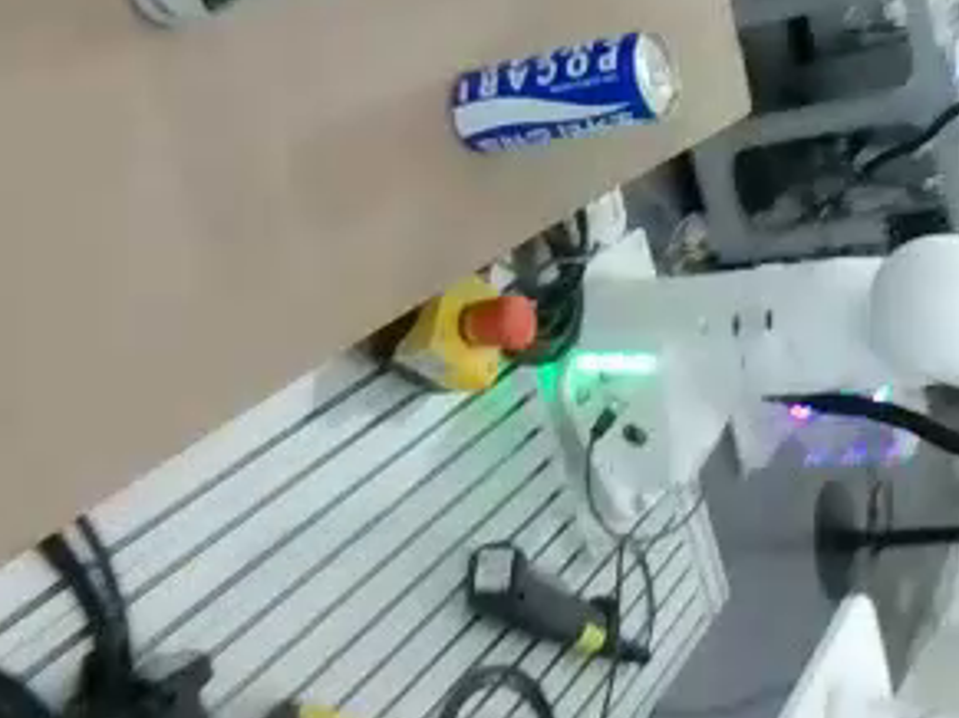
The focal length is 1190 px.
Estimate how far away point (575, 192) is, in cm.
82.8
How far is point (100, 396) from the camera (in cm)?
46.9
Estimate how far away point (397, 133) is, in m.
0.660
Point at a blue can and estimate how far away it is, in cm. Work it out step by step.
Pixel: (561, 90)
Edge pixels: (453, 117), (675, 69)
Apparent size = √((675 - 453)² + (117 - 69)²) = 227 px
Actual size ≈ 13.8 cm
Depth = focal length × actual size / apparent size = 1190 × 13.8 / 227 = 72.3 cm
